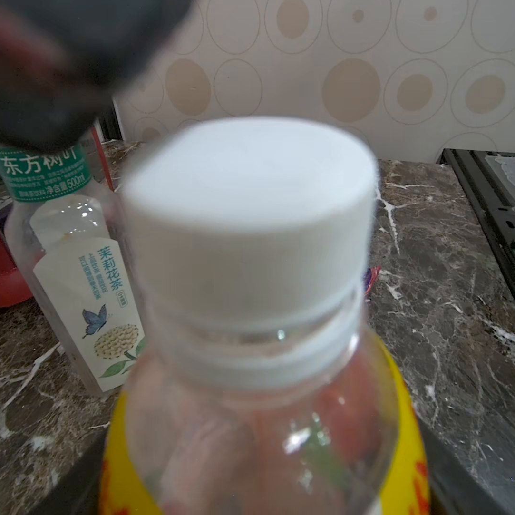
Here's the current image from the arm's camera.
### is the green label seen at column 41, row 177 left or right of the yellow-red label seen at column 403, row 474 in this picture?
Left.

### Considering only the vertical axis of the image, is the yellow-red label seen at column 403, row 474 down or up from the green label seen at column 41, row 177?
Down.

### Looking at this shot, are the fingertips on the left side of the bottle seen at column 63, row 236? True or false?
False.

### quick depth q: does the green label seen at column 41, row 177 need to go farther from the cam or closer to the cam to get to the yellow-red label seen at column 403, row 474?
Closer.

### Answer down or up: on screen, which way is the yellow-red label seen at column 403, row 474 from the bottle?
Down.

